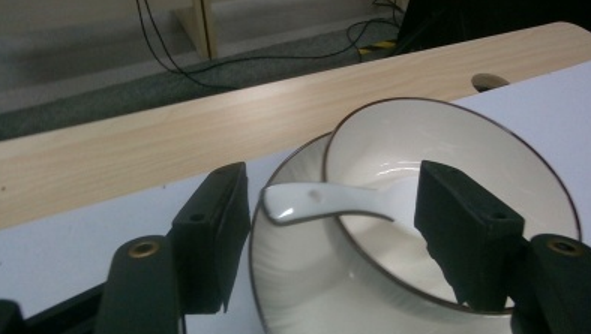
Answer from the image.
Depth difference? point (282, 158) vs. the white spoon at (324, 202). Answer in millimeters. Roughly is fine.
115 mm
How far is point (564, 117) from where the picture was taken, in millimeters? Roughly is fine.
297 mm
What distance separates point (99, 232) from the camera, in millimeters? Roughly is fine.
194 mm
What depth does the camera see point (203, 86) at, in millimeters? Roughly is fine.
1315 mm
